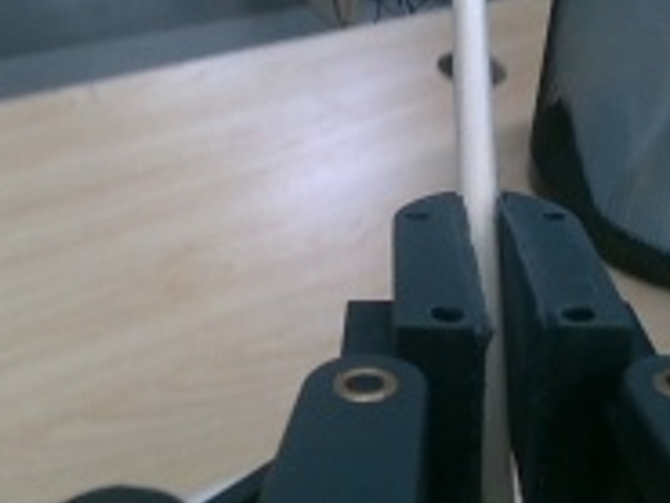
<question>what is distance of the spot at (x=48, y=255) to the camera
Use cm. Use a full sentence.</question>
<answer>In this image, the depth of the spot at (x=48, y=255) is roughly 37.4 cm.</answer>
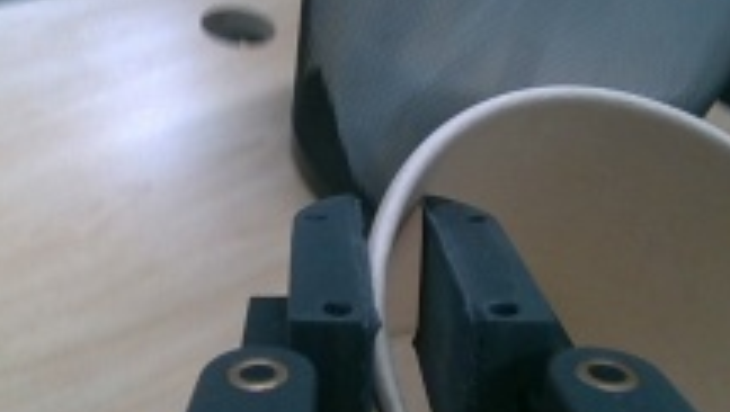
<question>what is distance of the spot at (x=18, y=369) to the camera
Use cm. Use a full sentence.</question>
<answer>In this image, the depth of the spot at (x=18, y=369) is roughly 26.2 cm.</answer>
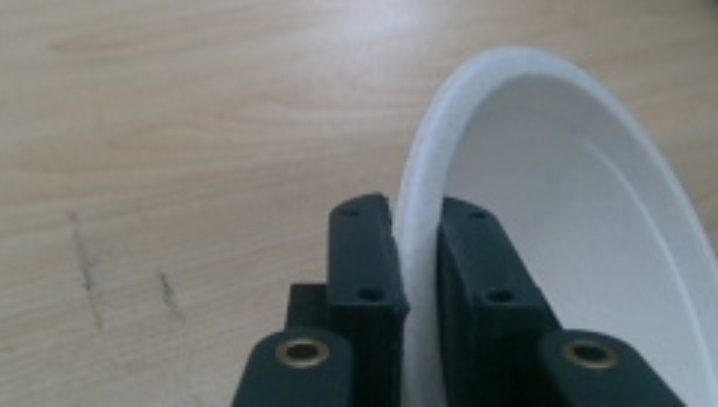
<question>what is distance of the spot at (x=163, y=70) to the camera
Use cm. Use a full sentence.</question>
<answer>In this image, the depth of the spot at (x=163, y=70) is roughly 24.9 cm.</answer>
